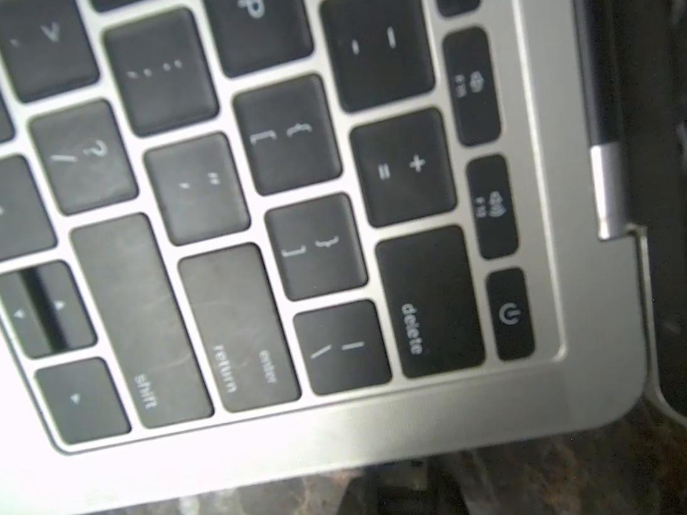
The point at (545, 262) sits 7.4cm from the camera.
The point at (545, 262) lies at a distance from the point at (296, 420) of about 5.7cm.
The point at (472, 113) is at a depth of 6.9cm.
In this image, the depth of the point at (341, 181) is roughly 7.5cm.
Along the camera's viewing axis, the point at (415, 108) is 7.0cm out.
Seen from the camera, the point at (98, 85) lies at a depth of 7.7cm.
